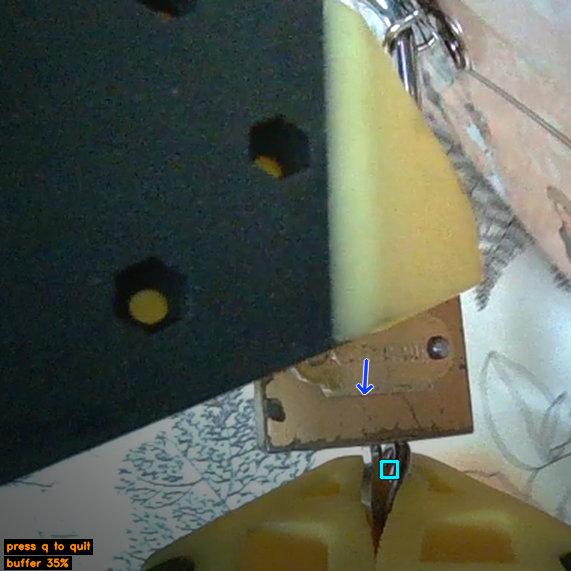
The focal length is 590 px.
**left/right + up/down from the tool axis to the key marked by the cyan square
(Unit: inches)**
right by 0.1in; up by 0.3in

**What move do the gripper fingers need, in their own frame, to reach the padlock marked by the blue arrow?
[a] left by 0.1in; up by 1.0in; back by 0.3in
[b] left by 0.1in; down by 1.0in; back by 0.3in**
[a]

